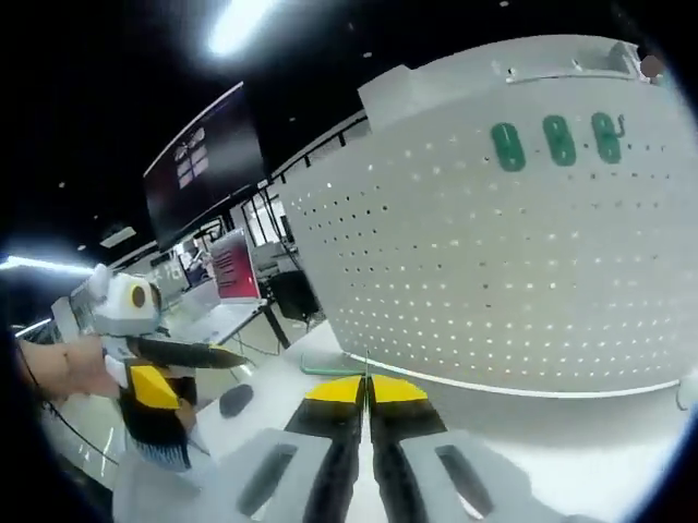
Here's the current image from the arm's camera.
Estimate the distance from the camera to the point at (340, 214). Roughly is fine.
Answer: roughly 12 in
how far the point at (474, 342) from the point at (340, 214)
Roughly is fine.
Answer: roughly 10 in
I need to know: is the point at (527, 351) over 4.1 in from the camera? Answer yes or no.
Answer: yes
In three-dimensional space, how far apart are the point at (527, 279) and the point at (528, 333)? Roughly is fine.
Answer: roughly 3 in
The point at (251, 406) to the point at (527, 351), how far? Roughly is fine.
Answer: roughly 20 in
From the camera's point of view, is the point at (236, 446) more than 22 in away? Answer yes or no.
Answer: no
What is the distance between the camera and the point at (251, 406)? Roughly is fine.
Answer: roughly 15 in
